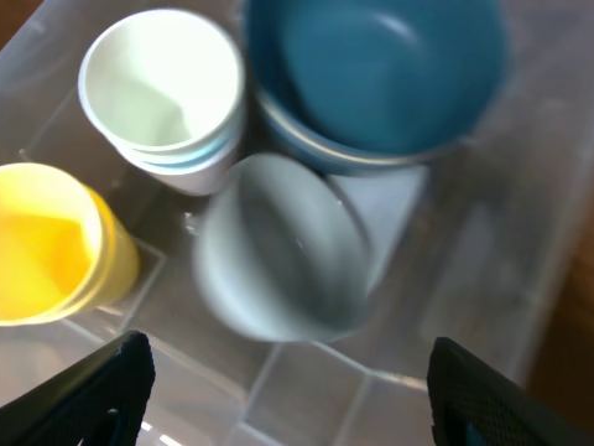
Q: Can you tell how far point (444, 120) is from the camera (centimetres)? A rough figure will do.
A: Close to 29 centimetres.
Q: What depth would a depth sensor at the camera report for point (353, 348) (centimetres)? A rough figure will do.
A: Its depth is about 30 centimetres.
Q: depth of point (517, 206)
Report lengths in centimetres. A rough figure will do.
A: 34 centimetres from the camera.
